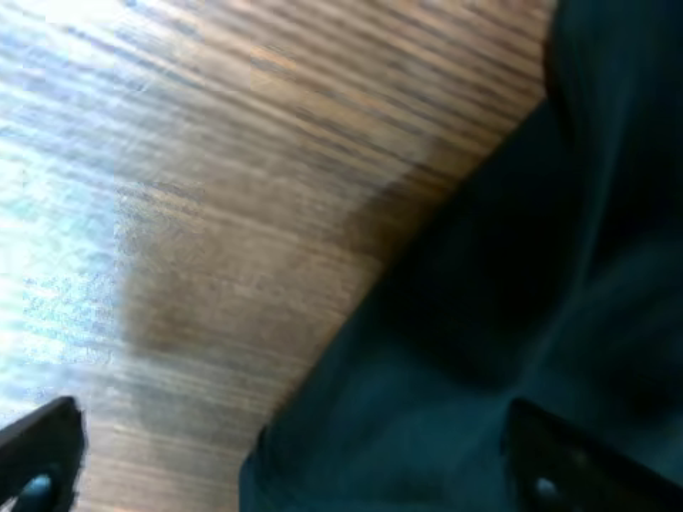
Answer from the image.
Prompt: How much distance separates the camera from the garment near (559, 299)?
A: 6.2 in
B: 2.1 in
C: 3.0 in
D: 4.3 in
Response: D

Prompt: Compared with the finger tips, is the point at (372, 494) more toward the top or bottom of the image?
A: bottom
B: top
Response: A

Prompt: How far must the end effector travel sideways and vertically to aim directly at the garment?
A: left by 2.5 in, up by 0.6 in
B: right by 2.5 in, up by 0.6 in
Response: B

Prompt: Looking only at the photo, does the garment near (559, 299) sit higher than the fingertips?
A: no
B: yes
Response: B

